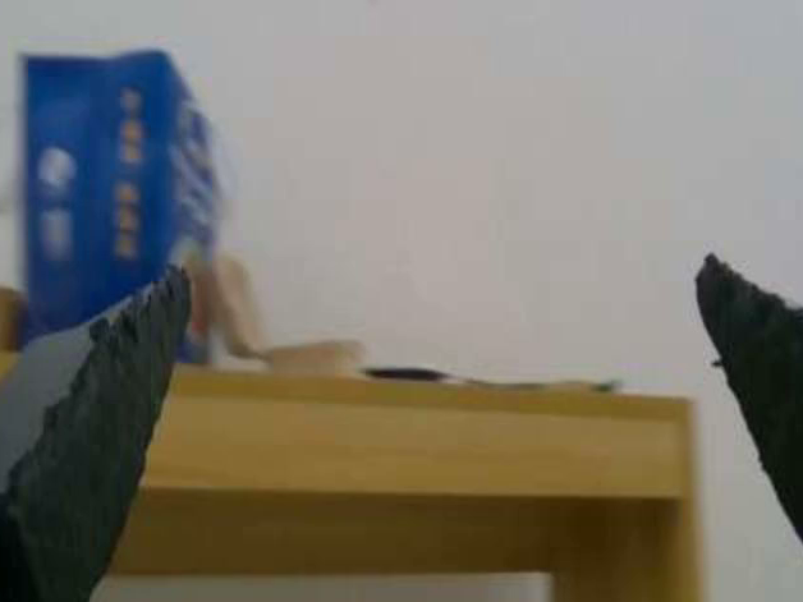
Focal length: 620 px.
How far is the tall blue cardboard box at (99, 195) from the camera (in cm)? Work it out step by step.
True size ≈ 23.8 cm
Endpoints: (21, 196), (216, 194)
Apparent size = √((216 − 21)² + (196 − 194)²) = 195 px
Depth = focal length × true size / apparent size = 620 × 23.8 / 195 = 75.7 cm
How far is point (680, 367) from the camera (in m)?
1.233
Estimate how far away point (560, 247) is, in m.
1.207
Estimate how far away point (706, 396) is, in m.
1.225
